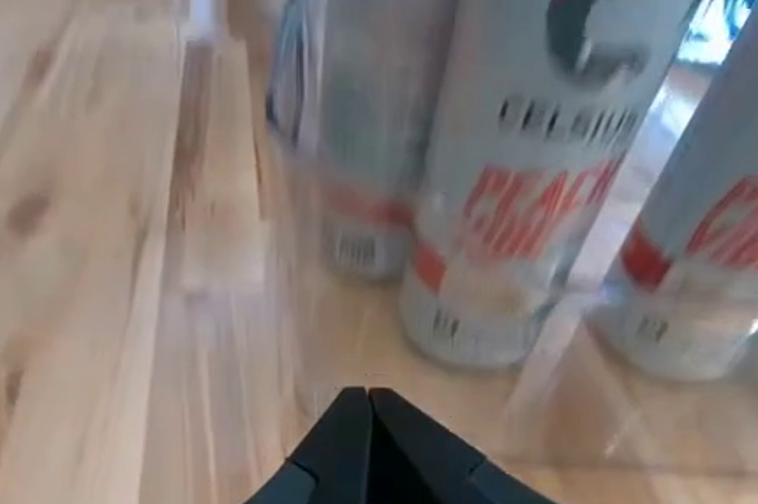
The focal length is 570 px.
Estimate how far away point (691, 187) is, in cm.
17.7
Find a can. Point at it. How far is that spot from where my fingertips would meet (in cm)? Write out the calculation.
Where the fingertips would meet: at (375, 410), depth: about 10.9 cm
Can: at (561, 57), depth: about 13.4 cm
Forward = object depth - fingertip depth = 13.4 - 10.9 = 2.5 cm
Right of the fingertips: about 4.6 cm
Down from the fingertips: about -7.9 cm
Total distance = sqrt(forward^2 + right^2 + down^2) = sqrt(2.5^2 + 4.6^2 + (-7.9)^2) = 9.5 cm
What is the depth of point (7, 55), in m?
0.389
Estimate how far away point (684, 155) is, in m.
0.181
